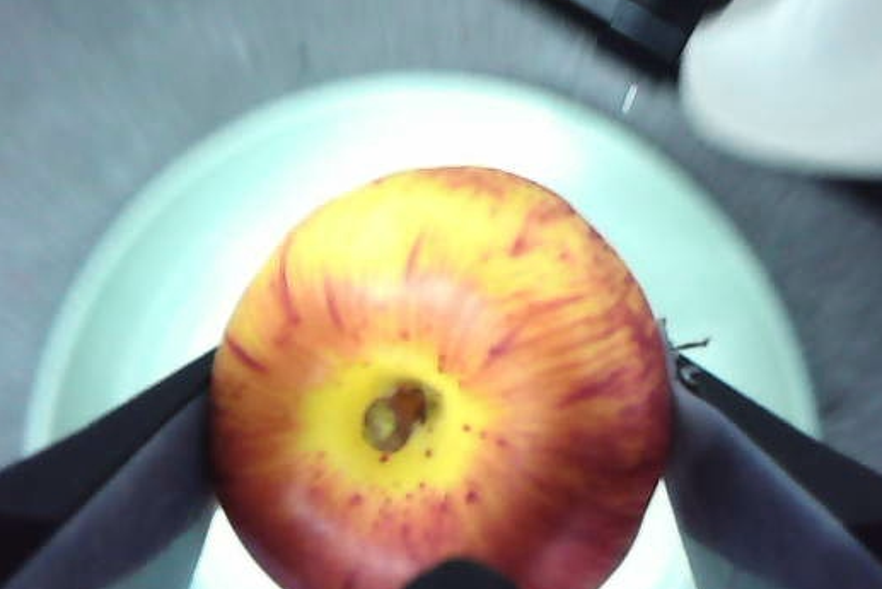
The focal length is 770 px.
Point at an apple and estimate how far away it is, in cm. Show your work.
Position in the image: (439, 388)
Edges: (213, 401), (668, 392)
Span in pixels = √((668 − 213)² + (401 − 392)²) = 455 px
Actual span ≈ 6.2 cm
Depth = focal length × actual span / span in pixels = 770 × 6.2 / 455 = 10.5 cm
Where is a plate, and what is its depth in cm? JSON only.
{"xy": [154, 294], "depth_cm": 21.5}
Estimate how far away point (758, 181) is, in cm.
23.8
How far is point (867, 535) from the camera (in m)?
0.077
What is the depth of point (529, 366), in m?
0.094
